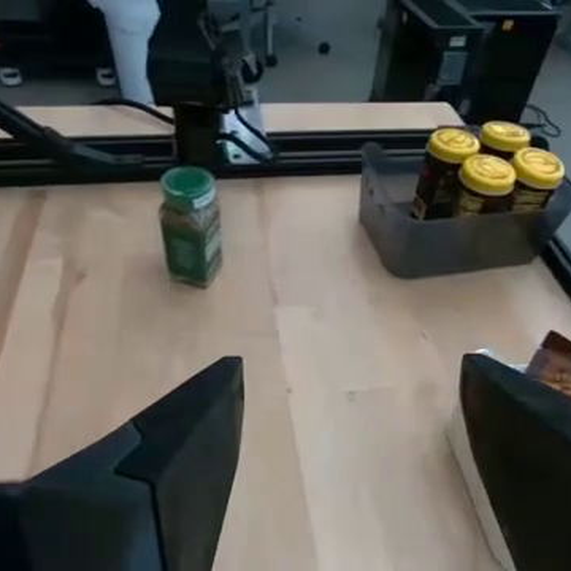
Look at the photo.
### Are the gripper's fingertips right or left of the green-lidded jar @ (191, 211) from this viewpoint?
right

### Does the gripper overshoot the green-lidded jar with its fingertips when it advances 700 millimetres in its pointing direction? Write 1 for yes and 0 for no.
1

